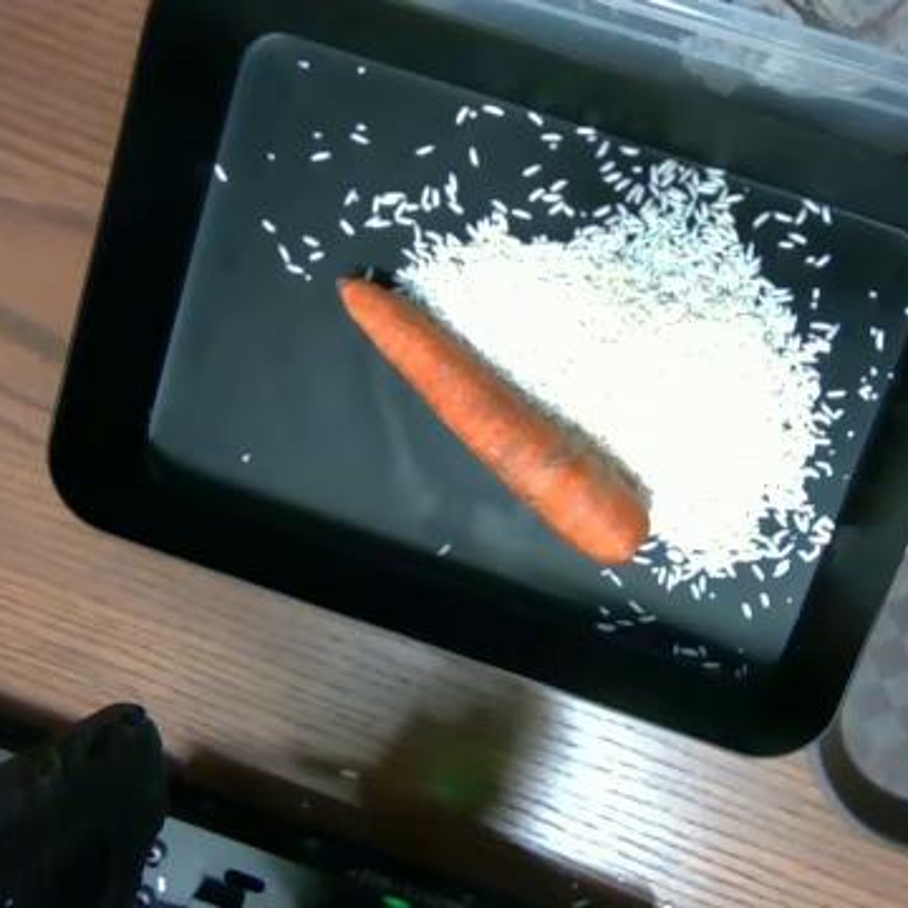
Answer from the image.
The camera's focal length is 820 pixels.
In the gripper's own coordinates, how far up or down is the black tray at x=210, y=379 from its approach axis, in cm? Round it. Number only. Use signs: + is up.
-3
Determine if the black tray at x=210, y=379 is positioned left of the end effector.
Yep
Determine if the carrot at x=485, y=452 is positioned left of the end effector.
Yep
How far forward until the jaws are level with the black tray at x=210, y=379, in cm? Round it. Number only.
21
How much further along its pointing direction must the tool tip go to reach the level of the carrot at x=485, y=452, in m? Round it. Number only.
0.17
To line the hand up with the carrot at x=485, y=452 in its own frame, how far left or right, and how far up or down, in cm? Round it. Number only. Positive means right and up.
[-2, -5]
